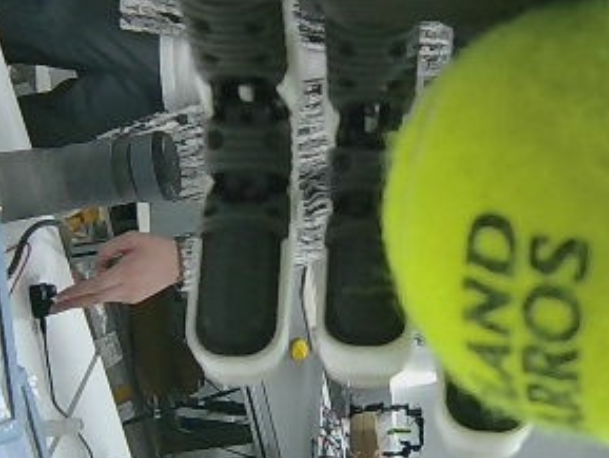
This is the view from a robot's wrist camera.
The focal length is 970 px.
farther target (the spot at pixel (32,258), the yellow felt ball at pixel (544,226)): The spot at pixel (32,258).
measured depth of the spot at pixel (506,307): 4.2in.
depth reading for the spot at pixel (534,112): 4.0in.
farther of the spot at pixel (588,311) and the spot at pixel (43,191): The spot at pixel (43,191).
